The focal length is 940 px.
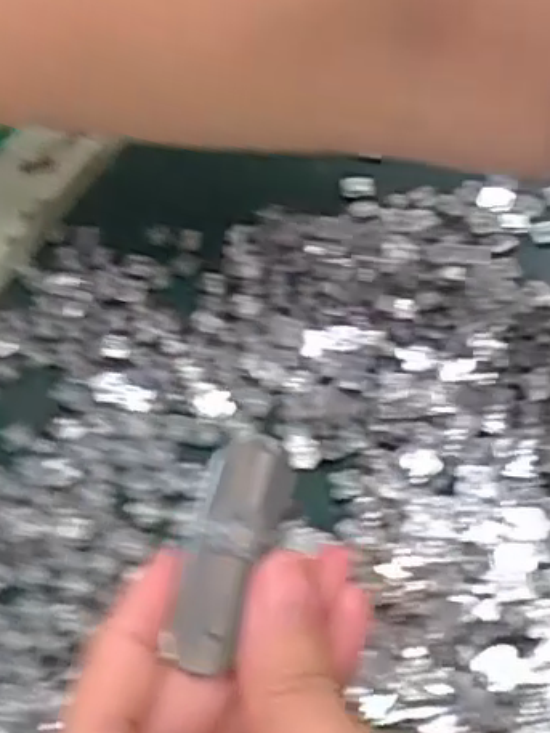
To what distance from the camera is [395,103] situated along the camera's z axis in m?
0.272

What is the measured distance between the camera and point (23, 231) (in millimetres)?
376

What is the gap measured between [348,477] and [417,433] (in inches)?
1.06

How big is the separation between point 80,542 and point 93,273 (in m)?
0.109

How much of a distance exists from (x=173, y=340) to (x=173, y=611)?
0.155 meters

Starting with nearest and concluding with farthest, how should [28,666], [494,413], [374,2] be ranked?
[374,2], [28,666], [494,413]

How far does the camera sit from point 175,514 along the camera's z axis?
0.303m

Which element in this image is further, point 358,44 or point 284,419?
point 284,419

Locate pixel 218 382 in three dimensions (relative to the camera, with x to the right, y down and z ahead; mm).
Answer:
(-20, 5, 329)

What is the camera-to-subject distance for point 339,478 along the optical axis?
0.999 feet

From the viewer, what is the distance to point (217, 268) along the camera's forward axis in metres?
0.355

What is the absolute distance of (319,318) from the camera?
338 mm

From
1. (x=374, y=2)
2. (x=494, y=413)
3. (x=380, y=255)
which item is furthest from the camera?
(x=380, y=255)

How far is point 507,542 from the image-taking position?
0.287 meters

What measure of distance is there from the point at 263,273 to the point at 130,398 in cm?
6.9

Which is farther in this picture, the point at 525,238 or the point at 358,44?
the point at 525,238

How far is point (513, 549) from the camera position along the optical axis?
28.6cm

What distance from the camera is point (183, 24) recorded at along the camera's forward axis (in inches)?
10.87

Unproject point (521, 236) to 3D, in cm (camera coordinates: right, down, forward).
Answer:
(9.4, -5.0, 35.2)

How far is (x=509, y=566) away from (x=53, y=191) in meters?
0.234

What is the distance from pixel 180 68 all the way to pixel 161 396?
0.111 meters

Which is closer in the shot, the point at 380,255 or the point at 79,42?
the point at 79,42

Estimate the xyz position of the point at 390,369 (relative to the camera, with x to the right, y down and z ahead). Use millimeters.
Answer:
(40, 1, 324)
